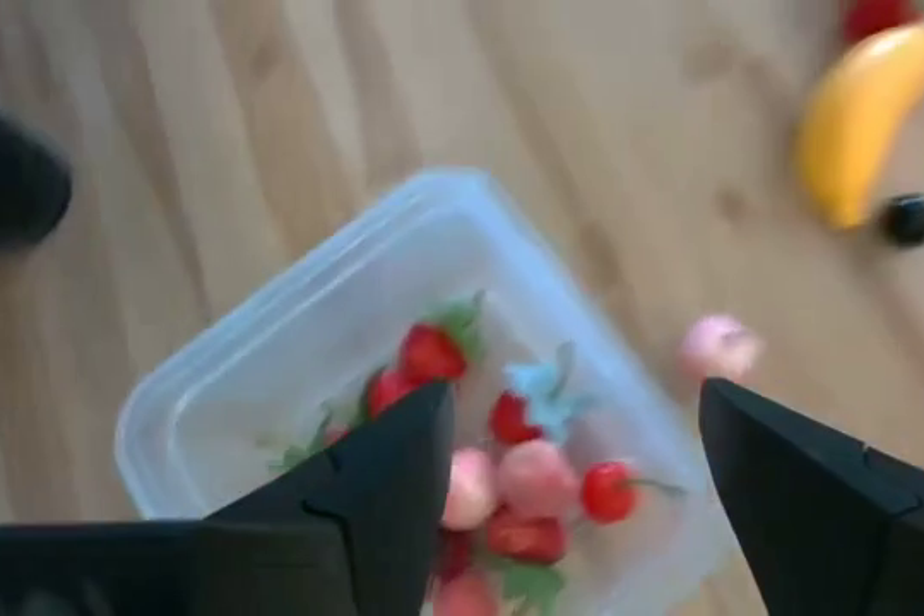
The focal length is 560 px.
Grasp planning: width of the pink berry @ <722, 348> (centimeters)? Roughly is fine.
3 cm
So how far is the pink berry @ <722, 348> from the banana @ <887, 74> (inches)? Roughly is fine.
5 in
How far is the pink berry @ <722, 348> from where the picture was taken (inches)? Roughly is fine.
9 in
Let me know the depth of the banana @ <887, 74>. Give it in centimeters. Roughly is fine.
24 cm
